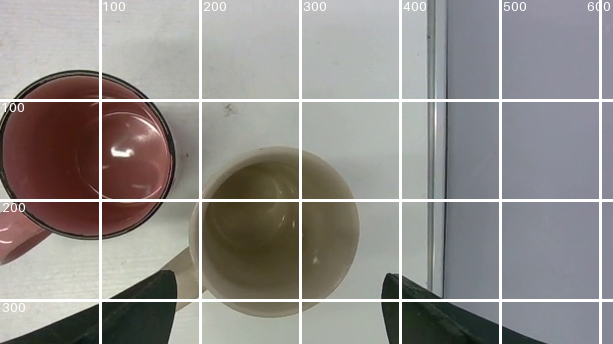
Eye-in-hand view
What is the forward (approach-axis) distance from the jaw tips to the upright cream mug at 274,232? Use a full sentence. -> Moving straight along its axis, the tool tip reaches the level of the upright cream mug at 274,232 after 13.8 cm.
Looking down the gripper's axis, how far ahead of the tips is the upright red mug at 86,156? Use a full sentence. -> The forward distance from the fingertips along the approach axis to the upright red mug at 86,156 is 15.7 cm.
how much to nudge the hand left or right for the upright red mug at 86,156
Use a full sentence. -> The arm's lateral step to align the jaws with the upright red mug at 86,156 is 15.1 cm to the left.
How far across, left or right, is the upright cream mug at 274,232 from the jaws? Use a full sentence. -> The lateral offset of the upright cream mug at 274,232 from the gripper fingertips is 0.8 cm to the left.
